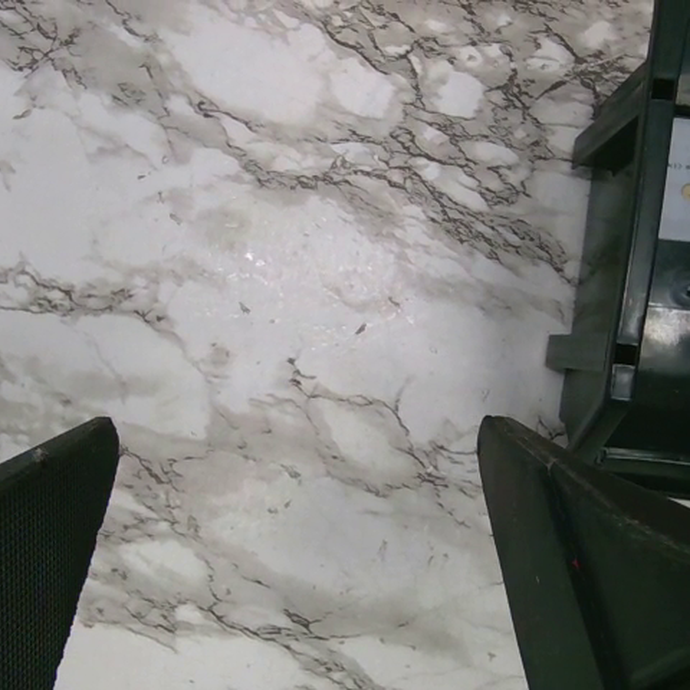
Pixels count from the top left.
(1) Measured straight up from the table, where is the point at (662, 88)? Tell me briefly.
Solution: Measured up from the table, the point at (662, 88) is at 7.8 centimetres.
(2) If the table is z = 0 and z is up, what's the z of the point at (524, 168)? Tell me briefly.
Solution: Relative to the table, the height of the point at (524, 168) is 0.0 centimetres.
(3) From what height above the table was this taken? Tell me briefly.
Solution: The lens's height over the table is 29.2 centimetres.
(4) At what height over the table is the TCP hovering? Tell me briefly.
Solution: To bring its tips level with the table, the hand must descend 14.4 centimetres.
